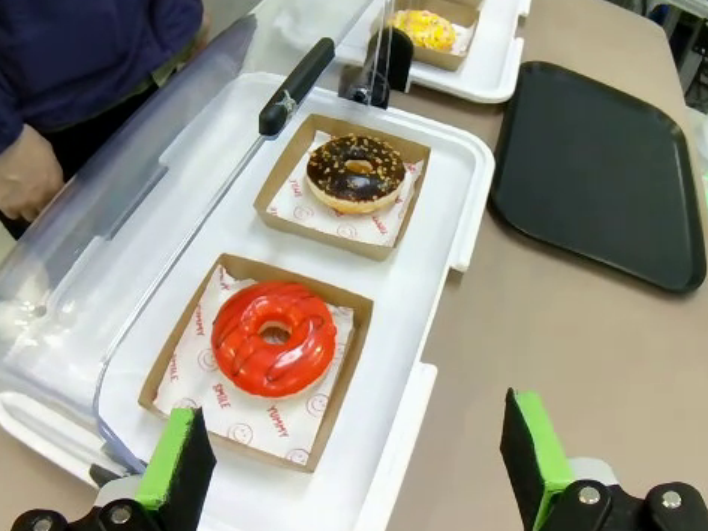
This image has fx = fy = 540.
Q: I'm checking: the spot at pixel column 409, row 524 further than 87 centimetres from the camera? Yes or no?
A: no
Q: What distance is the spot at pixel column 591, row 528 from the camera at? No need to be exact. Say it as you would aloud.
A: eight centimetres
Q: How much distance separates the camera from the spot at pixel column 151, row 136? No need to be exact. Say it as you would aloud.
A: twenty-nine centimetres
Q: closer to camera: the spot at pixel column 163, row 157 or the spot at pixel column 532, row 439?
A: the spot at pixel column 532, row 439
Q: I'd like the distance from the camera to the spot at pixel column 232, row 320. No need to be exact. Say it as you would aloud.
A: thirty-eight centimetres
